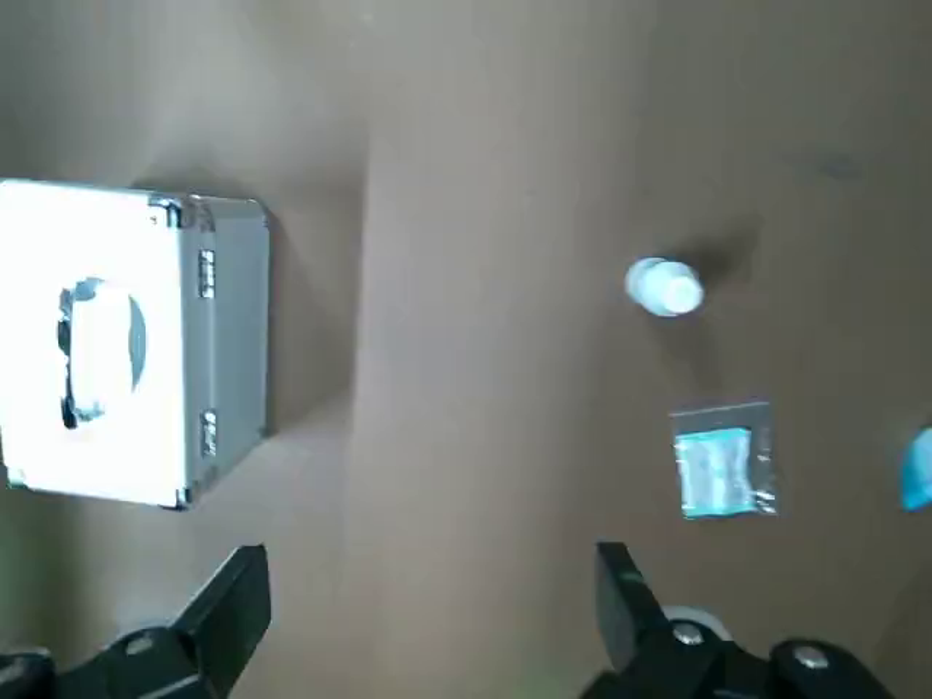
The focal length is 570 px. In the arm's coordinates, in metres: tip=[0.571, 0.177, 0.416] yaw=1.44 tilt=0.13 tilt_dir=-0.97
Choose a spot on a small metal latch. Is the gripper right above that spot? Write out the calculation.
Small metal latch: pixel (206, 258)
Where the gripper would land: (500, 325)
Error right in the picture ≈ -0.225 m
Error up in the picture ≈ 0.070 m
Picture right, in the arm's axes = (cos(yaw), sin(yaw)) = (cos(1.44), sin(1.44)) = (0.130, 0.991)
Picture up, in the arm's axes = (-sin(yaw), cos(yaw)) = (-0.991, 0.130)
Move = error right · picture right + error up · picture up = -0.225 · (0.130, 0.991) + 0.070 · (-0.991, 0.130) = (-0.099, -0.214) m
New position = tip + move = (0.571, 0.177) + (-0.099, -0.214) = (0.472, -0.037) m
Length of the move = √((-0.099)² + (-0.214)²) = 0.236 m
Lined up (within 0.02 m)? 0.236 ≥ 0.02, so no
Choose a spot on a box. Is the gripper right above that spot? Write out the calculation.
Box: pixel (134, 291)
Where the gripper would land: (500, 325)
Error right in the picture ≈ -0.265 m
Error up in the picture ≈ 0.047 m
Picture right, in the arm's axes = (cos(yaw), sin(yaw)) = (cos(1.44), sin(1.44)) = (0.130, 0.991)
Picture up, in the arm's axes = (-sin(yaw), cos(yaw)) = (-0.991, 0.130)
Move = error right · picture right + error up · picture up = -0.265 · (0.130, 0.991) + 0.047 · (-0.991, 0.130) = (-0.081, -0.257) m
New position = tip + move = (0.571, 0.177) + (-0.081, -0.257) = (0.490, -0.080) m
Length of the move = √((-0.081)² + (-0.257)²) = 0.269 m
Lined up (within 0.02 m)? 0.269 ≥ 0.02, so no
